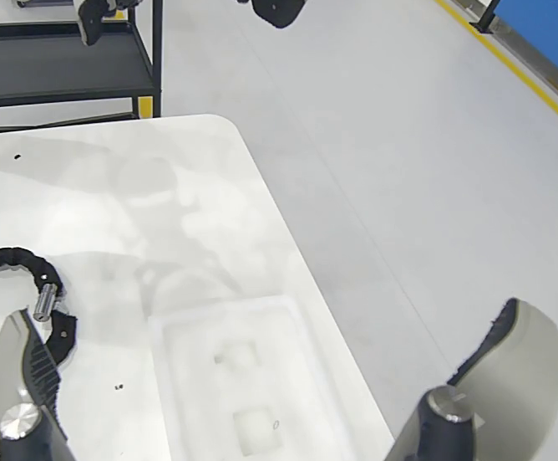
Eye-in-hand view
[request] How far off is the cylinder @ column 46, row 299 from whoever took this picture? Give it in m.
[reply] The cylinder @ column 46, row 299 sits 0.455 m from the camera.
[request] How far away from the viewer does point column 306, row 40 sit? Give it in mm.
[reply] The distance between the lens and point column 306, row 40 is 2203 mm.
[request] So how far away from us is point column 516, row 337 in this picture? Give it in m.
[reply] In this image, the depth of point column 516, row 337 is roughly 0.089 m.
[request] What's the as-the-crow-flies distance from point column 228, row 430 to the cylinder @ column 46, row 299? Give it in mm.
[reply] Between point column 228, row 430 and the cylinder @ column 46, row 299, the distance is 269 mm.
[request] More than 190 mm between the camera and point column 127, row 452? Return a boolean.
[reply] true
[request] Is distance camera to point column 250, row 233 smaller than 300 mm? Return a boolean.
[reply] false
